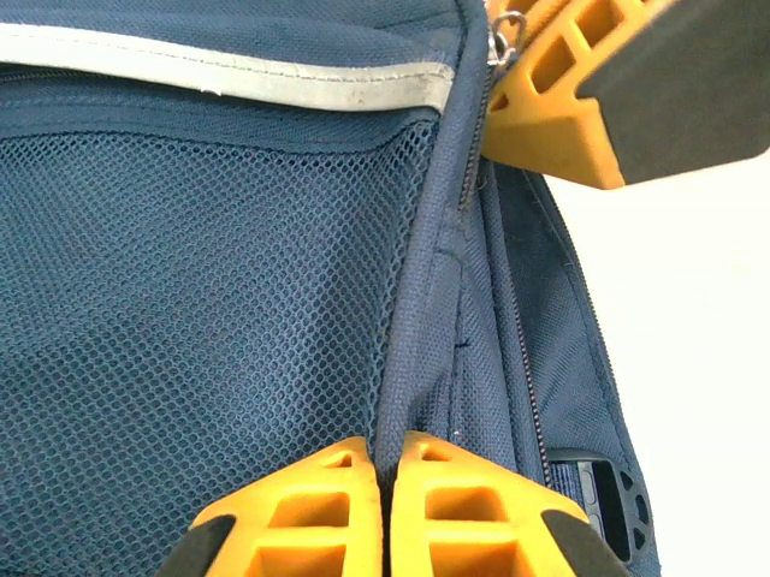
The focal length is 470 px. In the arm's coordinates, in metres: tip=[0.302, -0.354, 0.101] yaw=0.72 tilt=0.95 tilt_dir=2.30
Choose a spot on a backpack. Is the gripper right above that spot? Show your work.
Backpack: at (242, 362)
Where the gripper would land: (390, 463)
Gap right in the image ≈ -0.035 m
Gap up in the image ≈ 0.024 m
Image right, in the arm's axes = (cos(yaw), sin(yaw)) = (cos(0.72), sin(0.72)) = (0.752, 0.659)
Image up, in the arm's axes = (-sin(yaw), cos(yaw)) = (-0.659, 0.752)
Move = gap right · image right + gap up · image up = -0.035 · (0.752, 0.659) + 0.024 · (-0.659, 0.752) = (-0.042, -0.005) m
Target = tip + move = (0.302, -0.354) + (-0.042, -0.005) = (0.260, -0.359) m
Length of the move = √((-0.042)² + (-0.005)²) = 0.042 m
Lined up (within 0.02 m)? 0.042 ≥ 0.02, so no
